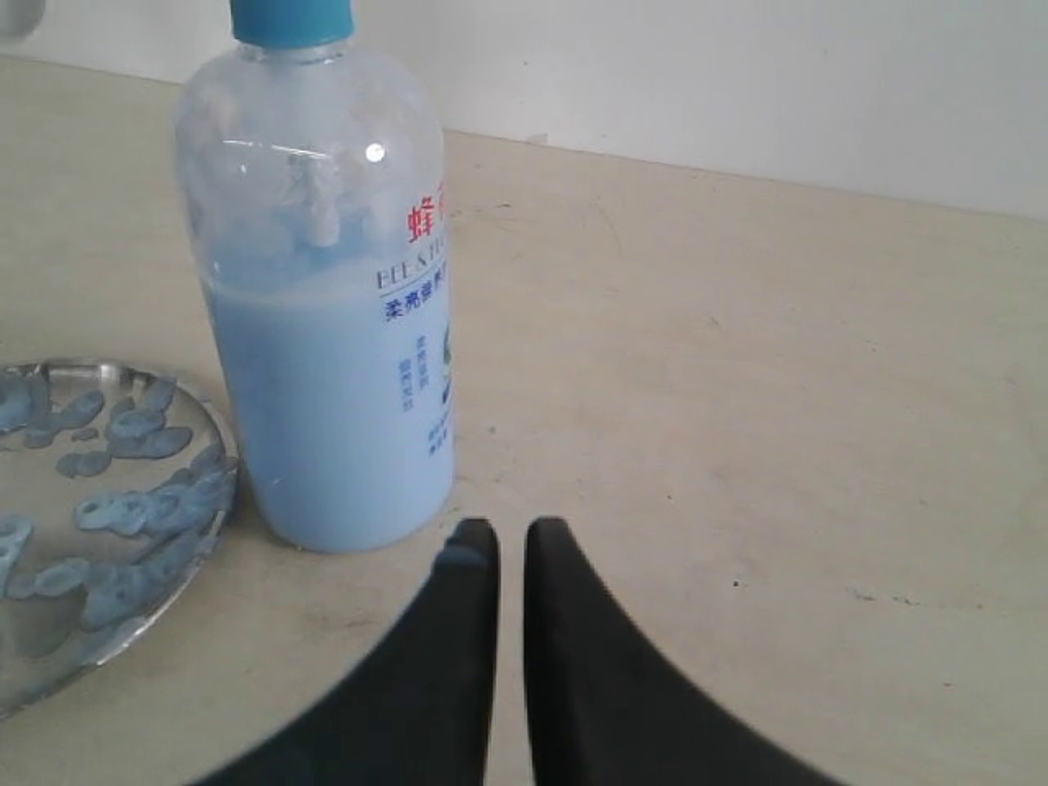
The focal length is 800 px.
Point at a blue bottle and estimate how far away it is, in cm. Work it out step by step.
Pixel: (328, 361)
Endpoints: (202, 282), (449, 266)
Size in pixels = sqrt((449 - 202)^2 + (282 - 266)^2) = 248 px
Actual size ≈ 8.0 cm
Distance from the camera = focal length * actual size / size in pixels = 800 * 8.0 / 248 = 25.8 cm
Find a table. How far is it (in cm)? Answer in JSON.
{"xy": [786, 361], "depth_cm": 42.0}
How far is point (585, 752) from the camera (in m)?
0.063
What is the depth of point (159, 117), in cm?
69.7
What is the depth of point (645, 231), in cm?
53.6
